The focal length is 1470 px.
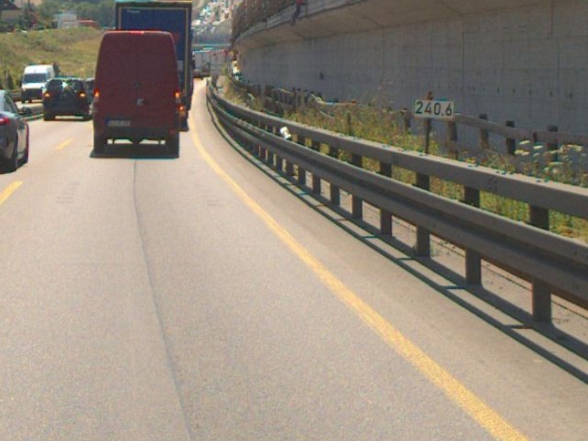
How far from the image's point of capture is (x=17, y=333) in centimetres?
926

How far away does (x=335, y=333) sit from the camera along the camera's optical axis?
31.9 ft

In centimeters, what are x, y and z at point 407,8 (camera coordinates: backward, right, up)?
(-3480, 267, 475)

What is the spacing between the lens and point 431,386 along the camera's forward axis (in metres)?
8.21

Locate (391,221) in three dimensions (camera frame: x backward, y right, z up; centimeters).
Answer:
(-1663, 107, -1)

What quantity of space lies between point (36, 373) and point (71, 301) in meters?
2.82

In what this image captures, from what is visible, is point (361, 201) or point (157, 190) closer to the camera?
point (361, 201)

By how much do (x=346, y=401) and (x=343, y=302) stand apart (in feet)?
11.2

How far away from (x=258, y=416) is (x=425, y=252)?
7682mm

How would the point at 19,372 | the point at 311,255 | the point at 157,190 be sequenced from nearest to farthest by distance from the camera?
the point at 19,372 → the point at 311,255 → the point at 157,190

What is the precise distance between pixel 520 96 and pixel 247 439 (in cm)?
2133

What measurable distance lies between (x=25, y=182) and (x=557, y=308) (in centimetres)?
1394

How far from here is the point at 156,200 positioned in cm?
2007

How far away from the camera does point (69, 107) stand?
56036 millimetres

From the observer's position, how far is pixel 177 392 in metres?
7.61

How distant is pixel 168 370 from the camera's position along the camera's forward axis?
8.28 metres

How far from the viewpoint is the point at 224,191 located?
22497 millimetres

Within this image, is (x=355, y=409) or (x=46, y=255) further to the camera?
(x=46, y=255)

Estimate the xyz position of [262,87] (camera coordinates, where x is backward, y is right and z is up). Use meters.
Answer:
(-71.89, -1.56, 6.14)

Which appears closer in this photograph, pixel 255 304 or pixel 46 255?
pixel 255 304

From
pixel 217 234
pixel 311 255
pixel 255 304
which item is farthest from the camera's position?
pixel 217 234

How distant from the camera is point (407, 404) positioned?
24.9ft

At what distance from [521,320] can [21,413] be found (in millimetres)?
4506
